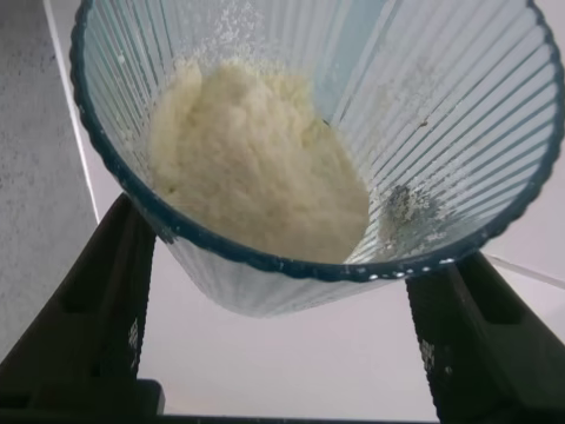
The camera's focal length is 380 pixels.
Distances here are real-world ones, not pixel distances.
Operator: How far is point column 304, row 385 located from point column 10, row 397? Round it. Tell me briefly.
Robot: That's roughly 24 inches.
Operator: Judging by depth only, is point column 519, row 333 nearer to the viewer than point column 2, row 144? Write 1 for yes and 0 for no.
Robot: 1
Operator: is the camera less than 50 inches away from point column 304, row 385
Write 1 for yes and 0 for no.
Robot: 1
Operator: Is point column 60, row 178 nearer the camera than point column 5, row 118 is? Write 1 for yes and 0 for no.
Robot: 0
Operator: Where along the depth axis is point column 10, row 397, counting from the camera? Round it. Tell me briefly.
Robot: Point column 10, row 397 sits about 2 inches away.
